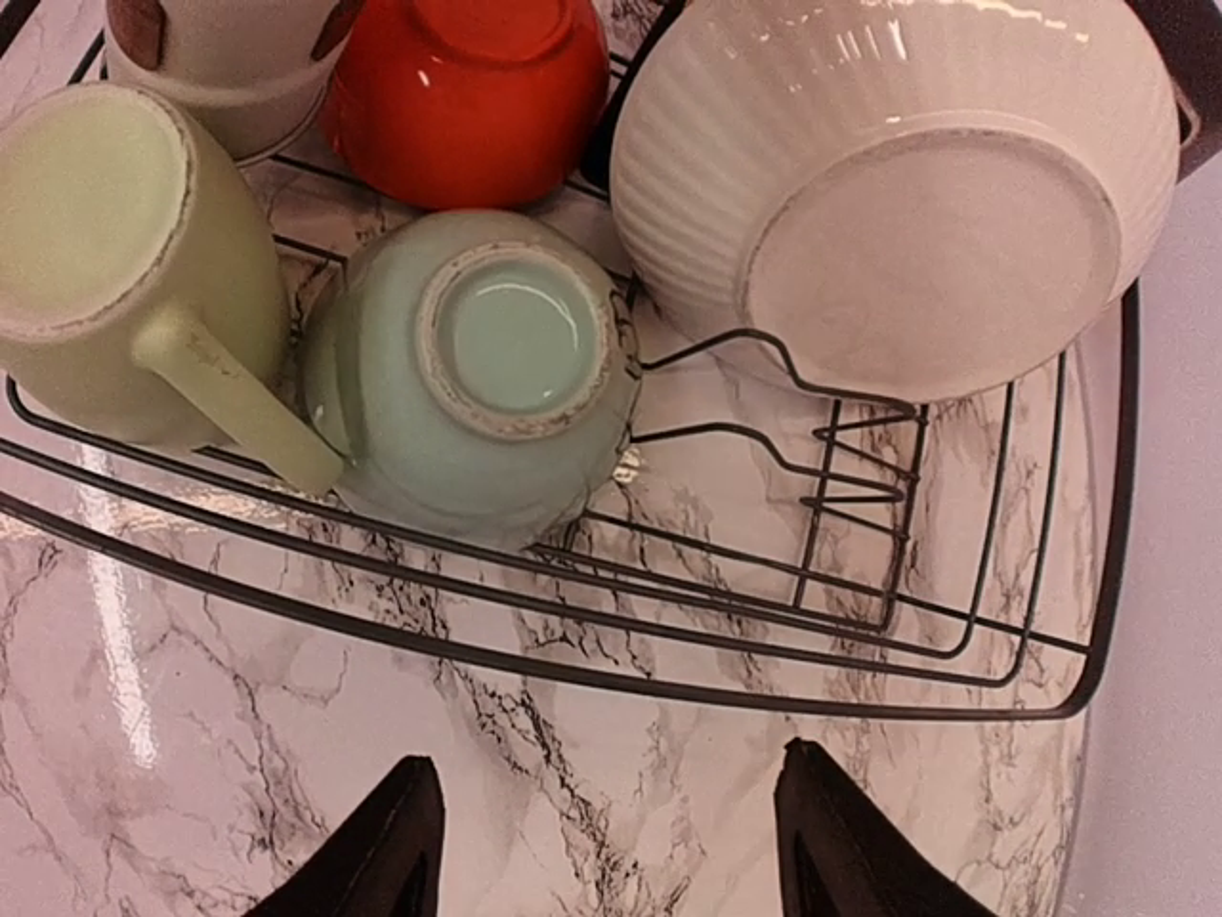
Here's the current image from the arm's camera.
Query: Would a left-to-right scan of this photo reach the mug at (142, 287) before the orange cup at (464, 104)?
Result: yes
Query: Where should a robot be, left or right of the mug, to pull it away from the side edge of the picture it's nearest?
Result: right
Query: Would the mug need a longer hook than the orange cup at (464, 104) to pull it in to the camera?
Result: no
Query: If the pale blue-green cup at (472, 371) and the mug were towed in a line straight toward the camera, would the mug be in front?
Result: yes
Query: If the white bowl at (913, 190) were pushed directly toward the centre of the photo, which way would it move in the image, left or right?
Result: left
